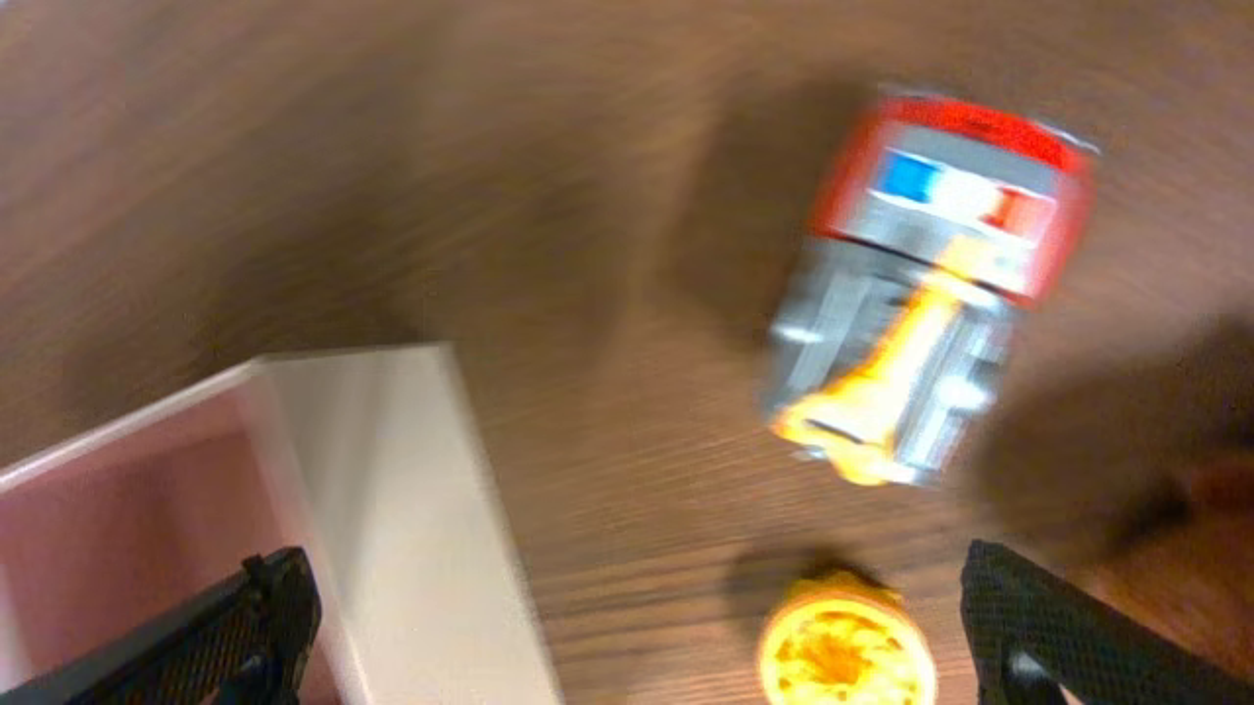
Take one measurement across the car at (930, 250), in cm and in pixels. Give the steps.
True size ≈ 9.0 cm
Endpoints: (822, 456), (1004, 111)
Size in pixels = sqrt((1004 - 822)^2 + (456 - 111)^2) = 390 px
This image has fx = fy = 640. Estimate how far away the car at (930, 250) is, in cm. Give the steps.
Distance from the camera = focal length * true size / size in pixels = 640 * 9.0 / 390 = 14.8 cm
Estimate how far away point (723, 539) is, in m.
0.237
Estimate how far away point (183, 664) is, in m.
0.070
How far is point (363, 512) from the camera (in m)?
0.214
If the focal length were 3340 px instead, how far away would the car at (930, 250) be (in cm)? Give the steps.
Distance from the camera = focal length * true size / size in pixels = 3340 * 9.0 / 390 = 77.1 cm
